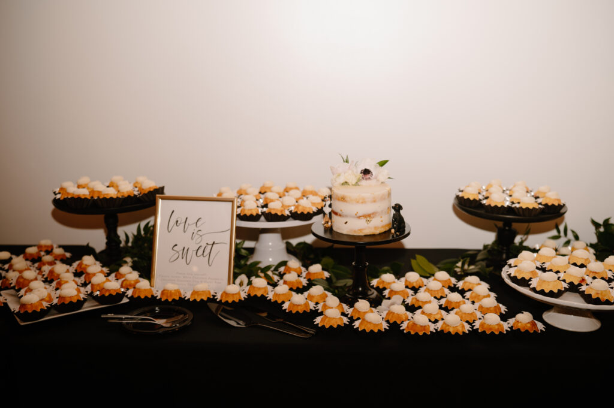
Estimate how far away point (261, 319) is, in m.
1.133
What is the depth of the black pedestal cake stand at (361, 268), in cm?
124.2
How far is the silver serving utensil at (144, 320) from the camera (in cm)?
111.0
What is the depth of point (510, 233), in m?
1.432
